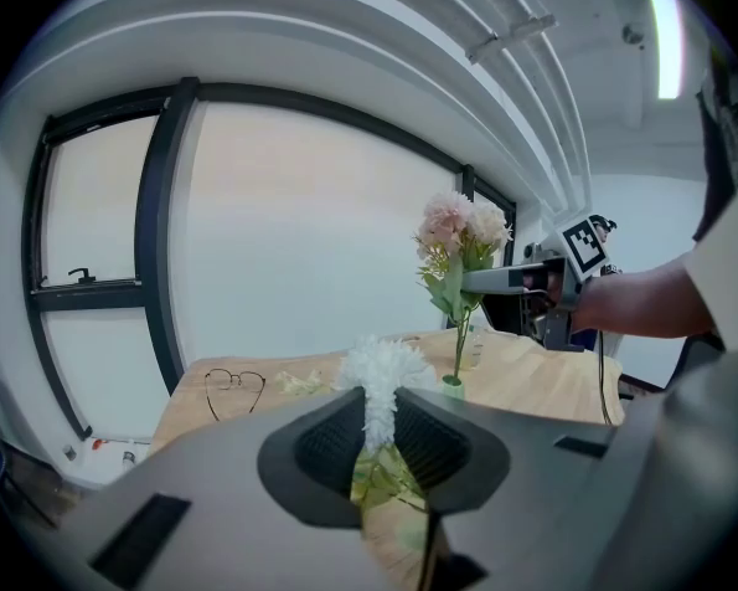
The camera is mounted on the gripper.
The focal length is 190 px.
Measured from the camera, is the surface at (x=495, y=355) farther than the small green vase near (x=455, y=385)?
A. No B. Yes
B
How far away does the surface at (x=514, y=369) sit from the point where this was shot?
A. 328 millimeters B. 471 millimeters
B
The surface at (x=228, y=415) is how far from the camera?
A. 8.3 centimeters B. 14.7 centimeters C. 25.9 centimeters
C
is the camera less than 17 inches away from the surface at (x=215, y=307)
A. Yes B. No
B
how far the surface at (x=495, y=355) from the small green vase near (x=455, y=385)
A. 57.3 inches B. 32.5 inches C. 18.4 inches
C
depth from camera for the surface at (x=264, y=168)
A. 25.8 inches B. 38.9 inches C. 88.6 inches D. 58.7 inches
A
